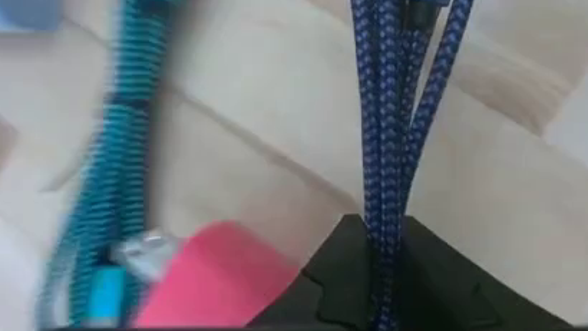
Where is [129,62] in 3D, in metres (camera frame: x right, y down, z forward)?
(-0.048, -0.030, 0.141)

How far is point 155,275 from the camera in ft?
0.468

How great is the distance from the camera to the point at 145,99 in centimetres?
14.5

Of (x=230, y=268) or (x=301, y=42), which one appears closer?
(x=230, y=268)

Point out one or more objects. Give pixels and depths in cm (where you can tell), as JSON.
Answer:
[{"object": "dark blue braided cable", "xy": [393, 65]}, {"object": "teal braided cable", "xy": [135, 108]}, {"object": "pink block", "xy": [215, 282], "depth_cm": 11.6}]

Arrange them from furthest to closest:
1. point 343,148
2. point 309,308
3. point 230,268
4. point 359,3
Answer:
point 343,148, point 230,268, point 359,3, point 309,308

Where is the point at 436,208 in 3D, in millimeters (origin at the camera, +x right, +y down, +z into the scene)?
(42, 13, 133)

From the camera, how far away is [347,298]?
0.217 ft

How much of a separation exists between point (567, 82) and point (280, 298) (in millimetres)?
102

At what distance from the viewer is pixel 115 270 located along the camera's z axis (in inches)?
5.89

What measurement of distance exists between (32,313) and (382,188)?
14.4cm

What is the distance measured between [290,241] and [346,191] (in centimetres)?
2.4

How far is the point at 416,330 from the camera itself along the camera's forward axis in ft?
0.250

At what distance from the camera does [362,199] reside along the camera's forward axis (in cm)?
13.9

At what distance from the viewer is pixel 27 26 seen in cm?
15.0

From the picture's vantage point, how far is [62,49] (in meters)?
0.161

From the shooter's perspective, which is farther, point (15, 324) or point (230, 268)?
point (15, 324)

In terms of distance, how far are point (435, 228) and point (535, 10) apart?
67mm
